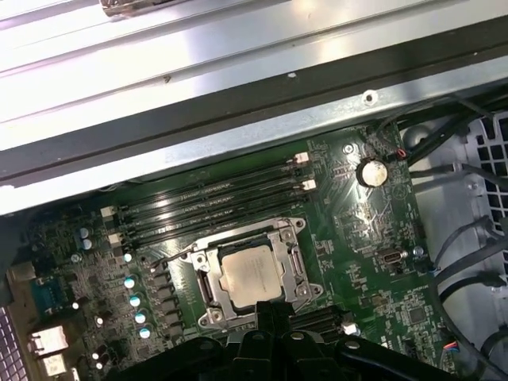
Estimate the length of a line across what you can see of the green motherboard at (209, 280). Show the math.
Actual size ≈ 31.1 cm
Edge pixels: (38, 313), (425, 240)
Size in pixels = sqrt((425 - 38)^2 + (313 - 240)^2) = 394 px
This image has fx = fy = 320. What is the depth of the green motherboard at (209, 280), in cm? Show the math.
Distance from the camera = focal length * actual size / size in pixels = 320 * 31.1 / 394 = 25.3 cm
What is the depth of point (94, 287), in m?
0.250
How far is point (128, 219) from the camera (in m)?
0.244
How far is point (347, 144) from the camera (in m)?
0.250
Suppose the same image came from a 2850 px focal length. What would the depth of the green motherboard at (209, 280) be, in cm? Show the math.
Distance from the camera = focal length * actual size / size in pixels = 2850 * 31.1 / 394 = 225.0 cm
